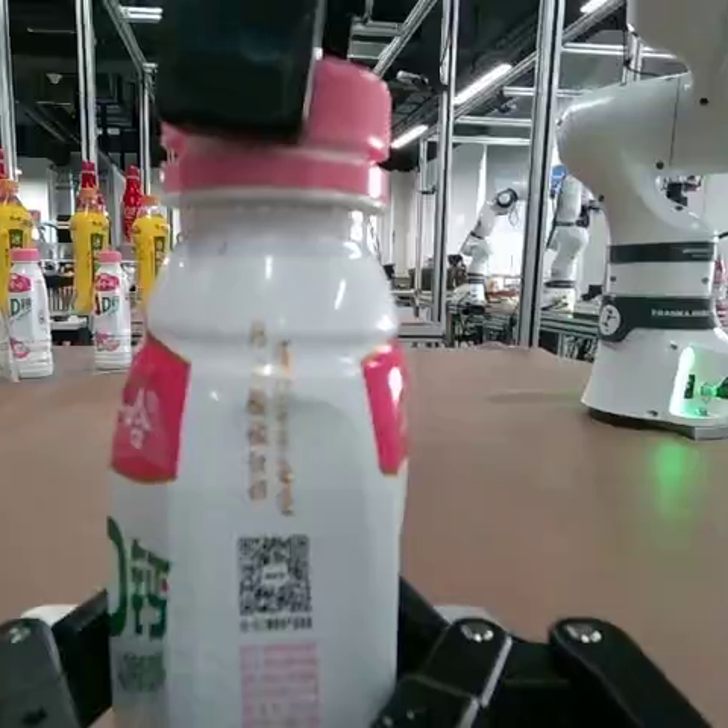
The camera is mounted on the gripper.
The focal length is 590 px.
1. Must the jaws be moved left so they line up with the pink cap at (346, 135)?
Nope
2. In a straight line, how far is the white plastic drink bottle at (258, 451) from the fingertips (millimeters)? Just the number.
75
